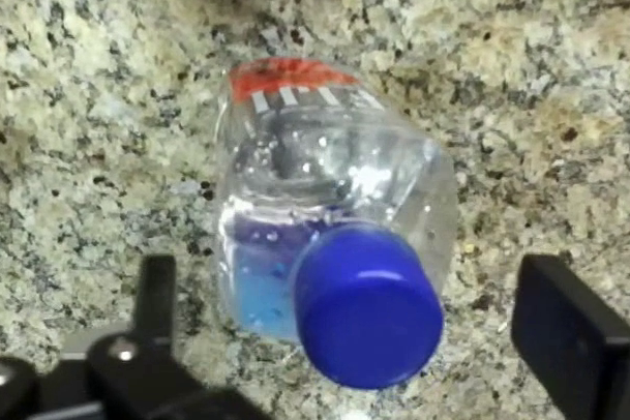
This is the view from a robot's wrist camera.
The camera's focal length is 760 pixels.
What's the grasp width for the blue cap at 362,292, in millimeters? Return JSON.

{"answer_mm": 28}

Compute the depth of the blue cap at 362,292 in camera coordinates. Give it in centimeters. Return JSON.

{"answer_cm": 14.9}

